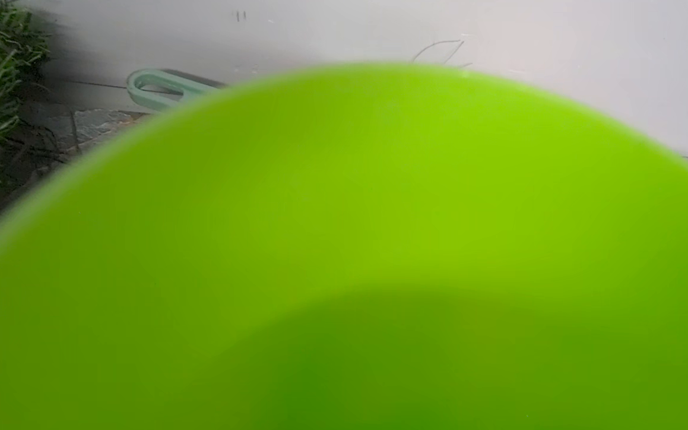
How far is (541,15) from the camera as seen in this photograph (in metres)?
0.239

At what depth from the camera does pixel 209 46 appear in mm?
279

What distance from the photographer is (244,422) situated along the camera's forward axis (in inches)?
3.52

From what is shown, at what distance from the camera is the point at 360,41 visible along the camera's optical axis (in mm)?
270

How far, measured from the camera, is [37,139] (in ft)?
0.790

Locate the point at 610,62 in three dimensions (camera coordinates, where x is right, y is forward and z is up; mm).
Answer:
(192, 259, 104)

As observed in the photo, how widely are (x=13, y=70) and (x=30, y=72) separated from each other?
4.7 centimetres

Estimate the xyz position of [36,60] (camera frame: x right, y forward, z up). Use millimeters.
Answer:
(-162, 256, 78)

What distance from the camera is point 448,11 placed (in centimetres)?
24.5

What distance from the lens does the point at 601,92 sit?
0.920ft

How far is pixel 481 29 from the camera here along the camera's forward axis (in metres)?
0.252

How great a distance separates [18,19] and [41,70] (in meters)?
0.028

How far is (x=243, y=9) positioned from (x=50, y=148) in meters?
0.124

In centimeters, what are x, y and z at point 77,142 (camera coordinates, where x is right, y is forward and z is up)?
(-13.5, 24.0, 3.5)

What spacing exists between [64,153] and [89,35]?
3.16 inches

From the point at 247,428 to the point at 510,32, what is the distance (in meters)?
0.260

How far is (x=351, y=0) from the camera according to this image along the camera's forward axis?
0.812 ft
